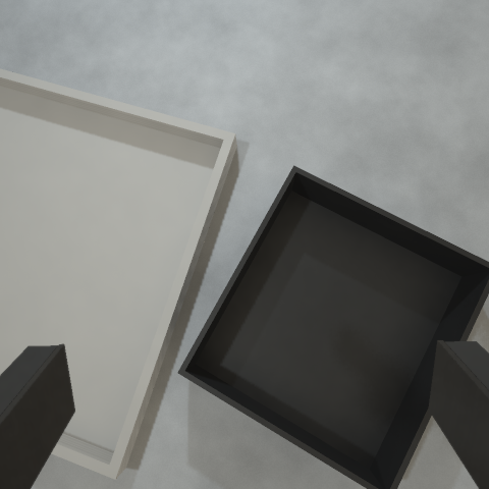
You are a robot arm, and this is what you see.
Distance, please: fingertips to the tray @ (51, 243). A rough figure will do.
Answer: 0.30 m
Robot, how far are your fingertips from the tray @ (338, 328)? A rough figure will do.
Answer: 0.23 m
How far should the hand move laterally to line up with pixel (278, 354)? A rough figure will do.
Answer: right 0.03 m
Give the two-axis move, ignoring depth, that centers the gripper on pixel (206, 465). A rough figure will do.
Answer: left 0.03 m / down 0.19 m
how far in front of the tool tip is pixel (303, 286), along the approach
A rough figure will do.
Answer: 0.22 m
How far forward until the jaws are level with pixel (206, 465)? A rough figure will do.
Answer: 0.16 m
